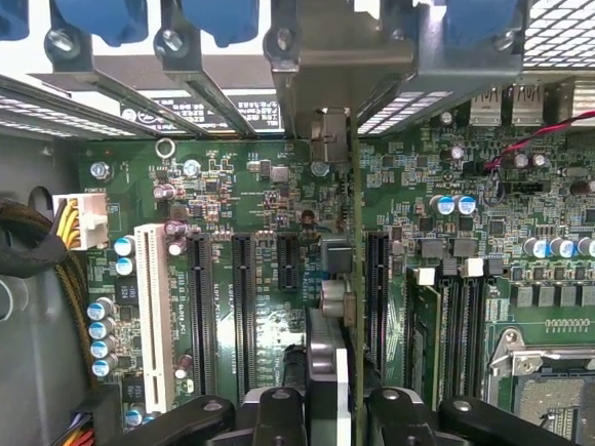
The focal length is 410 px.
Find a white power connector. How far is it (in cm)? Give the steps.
Location: (91, 204)
Opposite edges: (79, 194), (82, 250)
Span in pixels = √((82 - 79)² + (250 - 194)²) = 56 px
True span ≈ 2.3 cm
Depth = focal length × true span / span in pixels = 410 × 2.3 / 56 = 16.8 cm
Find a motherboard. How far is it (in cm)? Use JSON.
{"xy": [497, 299], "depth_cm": 19.3}
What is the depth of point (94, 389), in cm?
19.0
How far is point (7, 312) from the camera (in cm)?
14.5
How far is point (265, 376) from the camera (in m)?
0.196
